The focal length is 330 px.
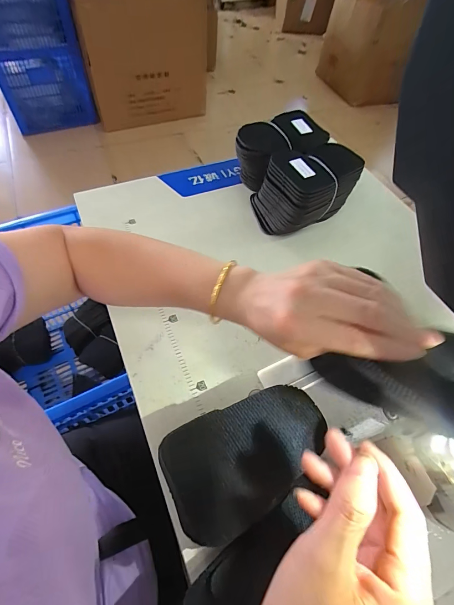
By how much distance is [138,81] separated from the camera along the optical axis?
6.241ft

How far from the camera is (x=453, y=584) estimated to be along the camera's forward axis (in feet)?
0.902

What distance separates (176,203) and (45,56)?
1.745 meters

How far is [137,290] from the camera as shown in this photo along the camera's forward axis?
0.325 meters

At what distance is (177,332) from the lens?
41.8 centimetres

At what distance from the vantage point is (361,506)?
0.533ft

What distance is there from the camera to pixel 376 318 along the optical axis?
0.689 feet

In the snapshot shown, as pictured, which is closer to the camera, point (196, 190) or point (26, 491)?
point (26, 491)

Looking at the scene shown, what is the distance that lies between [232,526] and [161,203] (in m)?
0.498

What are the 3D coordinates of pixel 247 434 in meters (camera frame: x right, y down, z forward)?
(0.018, 0.119, 0.293)

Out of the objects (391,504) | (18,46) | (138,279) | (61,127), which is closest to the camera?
(391,504)

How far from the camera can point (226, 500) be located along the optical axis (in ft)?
0.866

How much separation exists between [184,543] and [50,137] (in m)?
2.221

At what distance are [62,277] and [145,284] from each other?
80 mm

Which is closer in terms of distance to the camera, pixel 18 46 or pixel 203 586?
pixel 203 586

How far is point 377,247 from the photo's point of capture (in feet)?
1.656

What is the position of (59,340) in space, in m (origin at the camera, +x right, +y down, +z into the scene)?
(-0.507, 0.115, 0.985)

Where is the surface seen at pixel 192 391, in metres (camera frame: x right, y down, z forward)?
(-0.040, 0.103, 0.377)

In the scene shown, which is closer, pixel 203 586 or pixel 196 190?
pixel 203 586

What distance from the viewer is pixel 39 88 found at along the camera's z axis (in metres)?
1.743

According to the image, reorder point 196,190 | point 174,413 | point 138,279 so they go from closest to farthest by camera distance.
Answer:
point 138,279, point 174,413, point 196,190

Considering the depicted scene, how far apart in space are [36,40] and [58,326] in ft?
4.983

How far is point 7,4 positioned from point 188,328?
192.2 centimetres
